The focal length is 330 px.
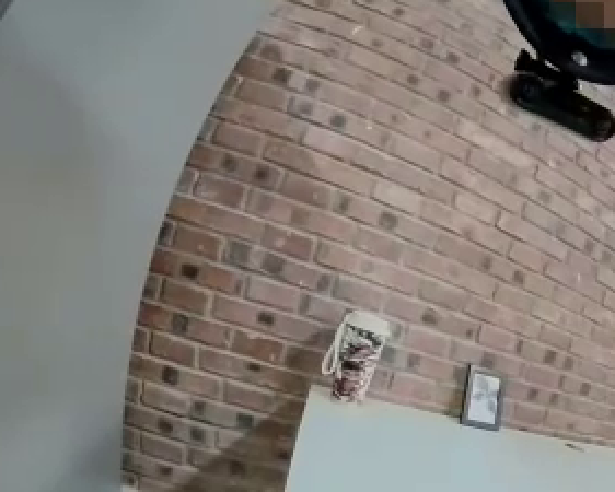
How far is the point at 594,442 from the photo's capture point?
606 mm

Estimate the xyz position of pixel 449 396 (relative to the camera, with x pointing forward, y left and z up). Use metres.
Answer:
(0.665, -0.315, -0.345)

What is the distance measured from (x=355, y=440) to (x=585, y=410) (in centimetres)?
75.1

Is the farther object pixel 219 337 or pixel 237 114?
pixel 237 114

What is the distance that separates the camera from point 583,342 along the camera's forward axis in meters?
0.655

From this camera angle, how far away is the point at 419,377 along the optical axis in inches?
26.68

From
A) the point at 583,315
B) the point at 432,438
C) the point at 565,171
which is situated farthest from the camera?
the point at 565,171

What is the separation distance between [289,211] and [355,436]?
0.467 meters

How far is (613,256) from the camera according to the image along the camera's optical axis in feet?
2.235

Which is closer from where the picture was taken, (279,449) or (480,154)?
(279,449)

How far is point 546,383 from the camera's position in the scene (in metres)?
0.648

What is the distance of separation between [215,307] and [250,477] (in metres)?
0.389

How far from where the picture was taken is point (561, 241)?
696 mm

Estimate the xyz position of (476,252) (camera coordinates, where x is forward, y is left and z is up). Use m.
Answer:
(0.706, -0.375, 0.001)

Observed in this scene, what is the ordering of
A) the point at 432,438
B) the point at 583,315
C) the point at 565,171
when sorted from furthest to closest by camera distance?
the point at 565,171, the point at 583,315, the point at 432,438

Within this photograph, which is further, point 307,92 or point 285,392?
point 307,92

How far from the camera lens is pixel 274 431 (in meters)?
0.684

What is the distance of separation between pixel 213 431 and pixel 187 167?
559mm

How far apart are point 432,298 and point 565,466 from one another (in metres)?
0.487

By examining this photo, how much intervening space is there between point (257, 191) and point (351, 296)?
0.959ft

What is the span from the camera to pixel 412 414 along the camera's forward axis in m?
0.618

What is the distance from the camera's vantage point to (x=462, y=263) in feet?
2.309

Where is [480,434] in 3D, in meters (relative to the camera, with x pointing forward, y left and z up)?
(0.563, -0.351, -0.399)
